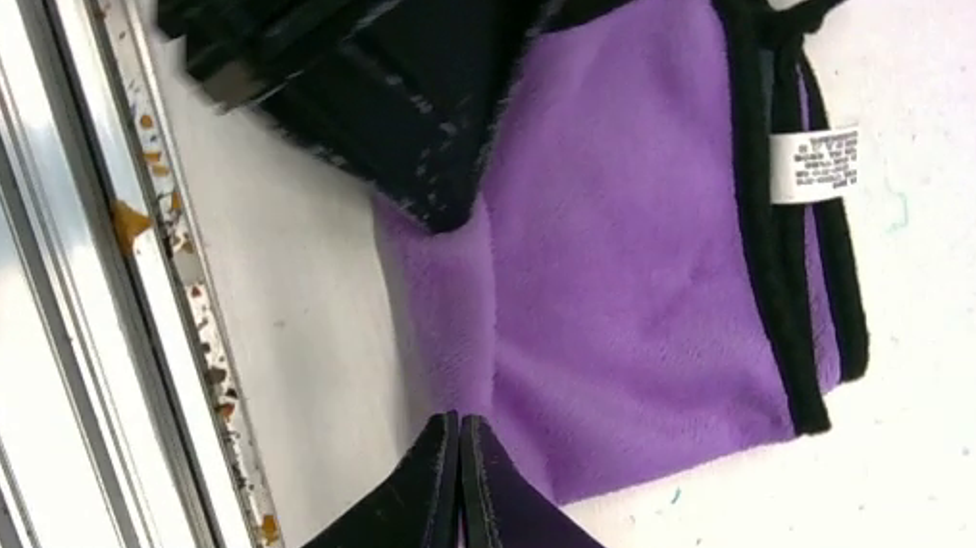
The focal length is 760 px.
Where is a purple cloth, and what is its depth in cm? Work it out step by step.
Location: (586, 320)
Edge pixels: (409, 304), (737, 212)
Span in pixels = sqrt((737 - 409)**2 + (304 - 212)**2) = 341 px
Real span ~ 10.1 cm
Distance from the camera = focal length * real span / span in pixels = 760 * 10.1 / 341 = 22.5 cm
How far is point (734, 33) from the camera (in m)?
0.211
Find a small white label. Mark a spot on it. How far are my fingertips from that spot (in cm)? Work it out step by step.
Where the fingertips would meet: pixel (458, 433), depth ~ 14.9 cm
Small white label: pixel (811, 162), depth ~ 22.0 cm
Forward = object depth - fingertip depth = 22.0 - 14.9 = 7.1 cm
Right of the fingertips ~ 10.3 cm
Down from the fingertips ~ -7.1 cm
Straight-line distance = sqrt(forward**2 + right**2 + down**2) = sqrt(7.1**2 + 10.3**2 + (-7.1)**2) = 14.4 cm
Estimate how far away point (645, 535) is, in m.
0.254
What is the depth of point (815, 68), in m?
0.244
